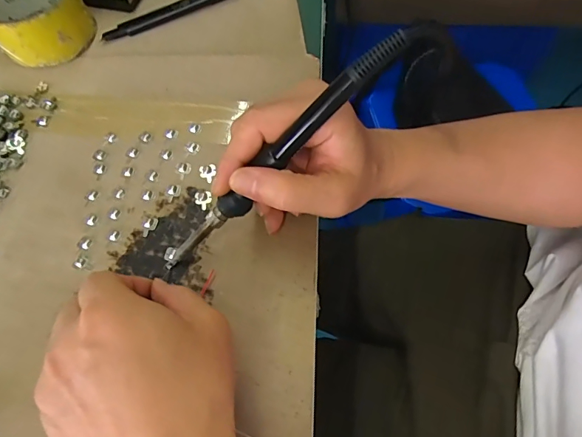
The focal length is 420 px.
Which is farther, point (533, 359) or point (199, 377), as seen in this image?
point (533, 359)

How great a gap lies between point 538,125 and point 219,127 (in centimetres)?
25.7

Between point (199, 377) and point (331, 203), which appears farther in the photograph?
point (331, 203)

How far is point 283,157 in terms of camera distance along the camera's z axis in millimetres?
244

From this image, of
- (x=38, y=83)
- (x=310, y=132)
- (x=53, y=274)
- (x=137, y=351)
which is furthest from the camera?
(x=38, y=83)

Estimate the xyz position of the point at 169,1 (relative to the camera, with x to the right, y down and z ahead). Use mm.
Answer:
(-120, -215, 414)

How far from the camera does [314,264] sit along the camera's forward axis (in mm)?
296

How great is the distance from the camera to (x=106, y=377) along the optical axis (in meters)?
0.184

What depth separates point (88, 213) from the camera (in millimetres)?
320

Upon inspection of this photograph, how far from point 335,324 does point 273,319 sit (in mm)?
309

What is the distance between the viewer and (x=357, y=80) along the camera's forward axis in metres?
0.220

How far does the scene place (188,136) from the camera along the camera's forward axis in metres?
0.346

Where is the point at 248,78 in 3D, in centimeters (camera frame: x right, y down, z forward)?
(-3.8, -12.4, 37.1)

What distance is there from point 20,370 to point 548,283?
42.1 centimetres

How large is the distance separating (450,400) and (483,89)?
455 millimetres

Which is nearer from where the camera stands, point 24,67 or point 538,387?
point 538,387

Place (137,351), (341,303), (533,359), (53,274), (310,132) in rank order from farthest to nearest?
1. (341,303)
2. (533,359)
3. (53,274)
4. (310,132)
5. (137,351)

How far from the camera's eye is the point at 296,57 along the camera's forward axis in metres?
0.377

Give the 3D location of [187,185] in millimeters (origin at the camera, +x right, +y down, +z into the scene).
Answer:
(-81, -26, 328)

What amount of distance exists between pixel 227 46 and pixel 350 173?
0.683 feet

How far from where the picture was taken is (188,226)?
31.3cm

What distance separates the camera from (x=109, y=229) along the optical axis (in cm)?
31.4

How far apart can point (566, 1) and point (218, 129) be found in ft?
3.651
